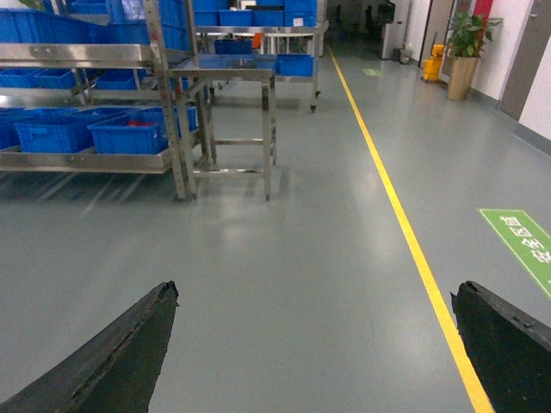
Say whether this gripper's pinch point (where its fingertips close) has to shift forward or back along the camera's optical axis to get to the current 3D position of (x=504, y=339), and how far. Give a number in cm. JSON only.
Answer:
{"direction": "back", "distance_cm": 2.0}

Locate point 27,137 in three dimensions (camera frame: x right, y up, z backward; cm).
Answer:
(-140.9, 43.2, -191.7)

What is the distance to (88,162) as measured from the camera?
189.4 centimetres

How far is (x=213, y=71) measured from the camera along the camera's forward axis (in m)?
1.77

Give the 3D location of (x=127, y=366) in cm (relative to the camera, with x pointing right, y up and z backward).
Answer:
(-3.3, -3.3, -7.3)

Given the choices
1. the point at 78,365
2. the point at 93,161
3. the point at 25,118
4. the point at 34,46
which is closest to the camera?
the point at 78,365

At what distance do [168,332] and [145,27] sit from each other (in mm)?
2306

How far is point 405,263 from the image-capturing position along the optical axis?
5.429ft

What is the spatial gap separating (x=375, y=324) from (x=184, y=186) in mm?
1368

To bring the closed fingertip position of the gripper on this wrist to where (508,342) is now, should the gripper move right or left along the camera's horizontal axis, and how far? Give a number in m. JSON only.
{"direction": "right", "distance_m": 0.044}

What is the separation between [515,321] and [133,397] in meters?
0.09

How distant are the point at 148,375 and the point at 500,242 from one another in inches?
82.64

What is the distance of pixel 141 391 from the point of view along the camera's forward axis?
0.08m

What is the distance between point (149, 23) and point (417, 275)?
1.73 metres

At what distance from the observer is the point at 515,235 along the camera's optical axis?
6.128 feet

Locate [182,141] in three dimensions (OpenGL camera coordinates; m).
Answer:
(-0.565, 0.421, -1.987)

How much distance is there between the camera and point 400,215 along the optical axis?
6.651ft

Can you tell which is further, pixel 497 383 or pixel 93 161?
pixel 93 161

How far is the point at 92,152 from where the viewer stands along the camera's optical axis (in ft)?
6.37

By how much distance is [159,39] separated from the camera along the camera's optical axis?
1676mm

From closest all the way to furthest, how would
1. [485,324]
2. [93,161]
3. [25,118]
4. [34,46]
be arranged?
[485,324] → [34,46] → [93,161] → [25,118]

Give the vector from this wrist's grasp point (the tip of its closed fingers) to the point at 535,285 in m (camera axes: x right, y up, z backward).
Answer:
(1.127, -0.293, -1.432)

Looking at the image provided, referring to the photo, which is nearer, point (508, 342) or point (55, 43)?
point (508, 342)

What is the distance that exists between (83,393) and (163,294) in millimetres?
32

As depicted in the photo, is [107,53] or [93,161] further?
[93,161]

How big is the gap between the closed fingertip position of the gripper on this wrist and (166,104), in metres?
1.91

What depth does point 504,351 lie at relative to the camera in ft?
0.27
